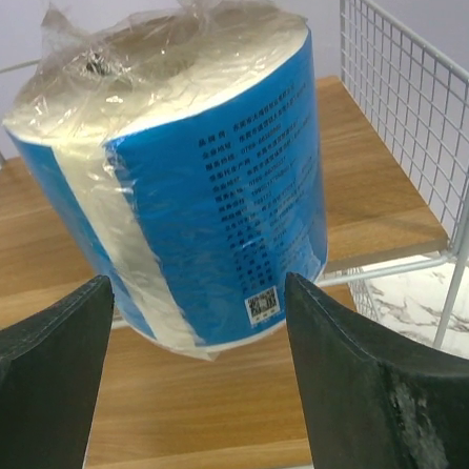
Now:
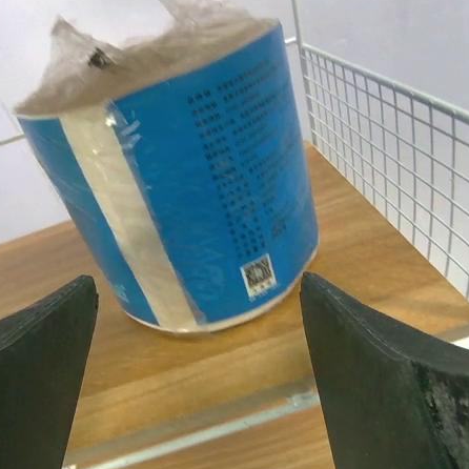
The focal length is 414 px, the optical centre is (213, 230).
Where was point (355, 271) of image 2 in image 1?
[356, 194]
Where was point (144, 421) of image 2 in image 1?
hidden
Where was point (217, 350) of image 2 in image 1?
hidden
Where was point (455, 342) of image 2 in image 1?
[423, 253]
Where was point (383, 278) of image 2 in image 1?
[377, 200]
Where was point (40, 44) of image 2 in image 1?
out of view
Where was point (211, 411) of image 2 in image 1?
hidden
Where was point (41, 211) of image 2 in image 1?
hidden
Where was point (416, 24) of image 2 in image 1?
out of view
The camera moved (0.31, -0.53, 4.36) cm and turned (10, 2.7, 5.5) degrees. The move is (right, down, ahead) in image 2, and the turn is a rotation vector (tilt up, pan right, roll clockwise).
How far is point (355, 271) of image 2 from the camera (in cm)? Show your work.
In image 1: (356, 194)
Lens distortion: small
Corrected for the turn = (356, 194) rotated by (-10, -2.7, -5.5) degrees = (334, 254)
Shift in x = 334 − 355 = -21 px
Pixels from centre = 334 − 213 = 121 px
Depth = (focal length × move right − pixels from centre × move ahead) ÷ shift = (414 × 0.31 − 121 × 4.36) ÷ (-21) = (128.34 − 527.56) ÷ (-21) = -399.22 ÷ (-21) = 19.0 cm
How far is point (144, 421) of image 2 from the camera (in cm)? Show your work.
In image 1: hidden, so can't triangulate
Depth by eye ≈ 15.2 cm
